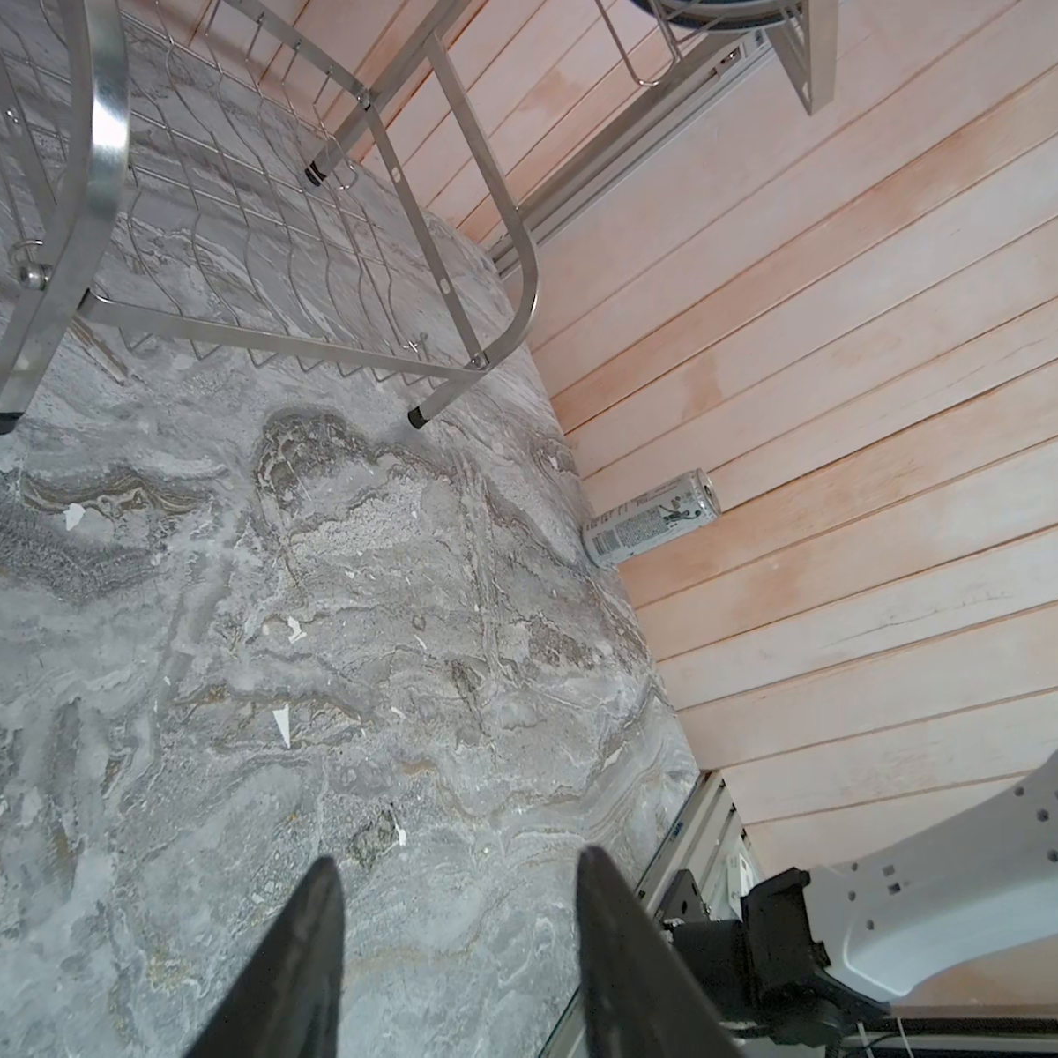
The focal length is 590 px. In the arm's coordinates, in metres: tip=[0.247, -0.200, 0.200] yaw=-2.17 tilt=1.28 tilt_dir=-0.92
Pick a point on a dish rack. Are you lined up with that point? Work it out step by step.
Dish rack: pixel (204, 226)
Where the gripper would land if lowered straight down: (30, 981)
Error right in the image ≈ -0.056 m, after correcting for the viewing angle (in raw pixels, the point is right of the landing spot)
Error up in the image ≈ 0.389 m
Image right, in the arm's axes = (cos(yaw), sin(yaw)) = (cos(-2.17), sin(-2.17)) = (-0.564, -0.826)
Image up, in the arm's axes = (-sin(yaw), cos(yaw)) = (0.826, -0.564)
Move = error right * image right + error up * image up = -0.056 * (-0.564, -0.826) + 0.389 * (0.826, -0.564) = (0.353, -0.173) m
Goal = tip + move = (0.247, -0.200) + (0.353, -0.173) = (0.600, -0.373) m
Length of the move = sqrt(0.353^2 + (-0.173)^2) = 0.393 m
Lined up (within 0.02 m)? 0.393 >= 0.02, so no
